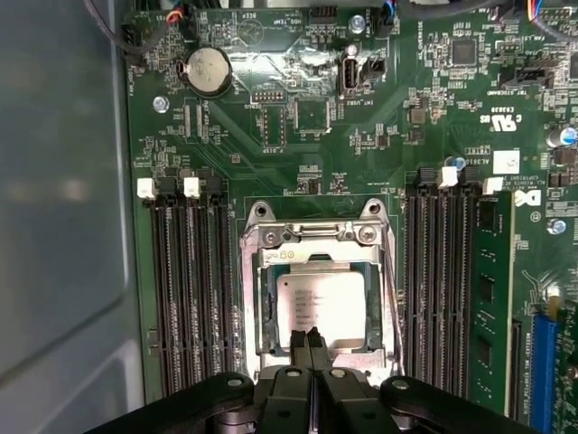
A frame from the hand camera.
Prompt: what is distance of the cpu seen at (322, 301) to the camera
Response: 17.3 centimeters or so.

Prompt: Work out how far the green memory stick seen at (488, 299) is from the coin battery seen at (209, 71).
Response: It's about 16.6 centimeters.

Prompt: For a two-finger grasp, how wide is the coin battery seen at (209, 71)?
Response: About 2.2 centimeters across.

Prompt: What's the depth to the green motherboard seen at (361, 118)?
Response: Somewhere near 17.5 centimeters.

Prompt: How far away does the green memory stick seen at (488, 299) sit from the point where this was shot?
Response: I'd estimate 16.4 centimeters.

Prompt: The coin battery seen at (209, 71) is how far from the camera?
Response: That's 16.6 centimeters.

